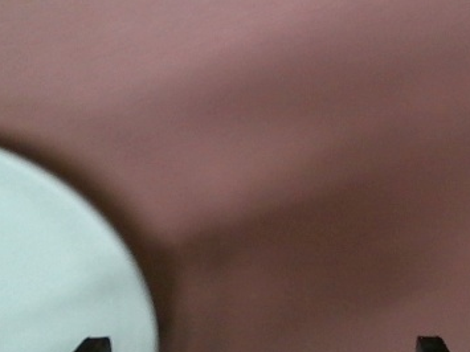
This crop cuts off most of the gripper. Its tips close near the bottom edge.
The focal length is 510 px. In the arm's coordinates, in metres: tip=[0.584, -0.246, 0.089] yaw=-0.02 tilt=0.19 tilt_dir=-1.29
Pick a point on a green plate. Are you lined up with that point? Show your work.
Green plate: at (3, 228)
Spot straight below the gripper: (265, 226)
Error right in the picture ≈ -0.125 m
Error up in the picture ≈ 0.006 m
Picture right, in the arm's axes = (cos(yaw), sin(yaw)) = (cos(-0.02), sin(-0.02)) = (1.000, -0.020)
Picture up, in the arm's axes = (-sin(yaw), cos(yaw)) = (0.020, 1.000)
Move = error right × picture right + error up × picture up = -0.125 × (1.000, -0.020) + 0.006 × (0.020, 1.000) = (-0.125, 0.009) m
Goal = tip + move = (0.584, -0.246) + (-0.125, 0.009) = (0.459, -0.237) m
Distance to move = √((-0.125)² + 0.009²) = 0.125 m
Lined up (within 0.02 m)? 0.125 ≥ 0.02, so no
